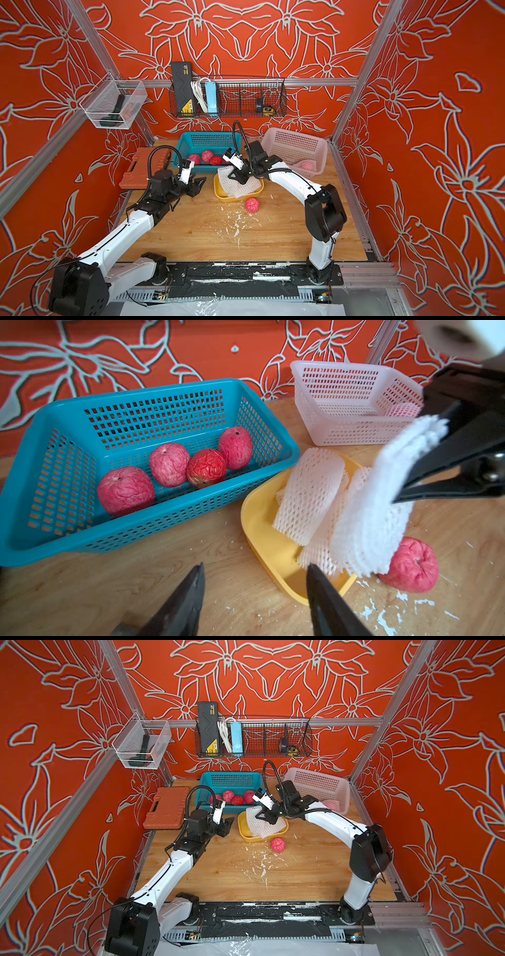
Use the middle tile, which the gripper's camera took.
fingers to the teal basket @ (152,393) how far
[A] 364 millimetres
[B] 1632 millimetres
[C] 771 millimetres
A
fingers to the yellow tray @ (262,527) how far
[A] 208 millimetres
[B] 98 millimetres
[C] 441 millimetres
A
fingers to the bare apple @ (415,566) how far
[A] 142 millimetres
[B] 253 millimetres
B
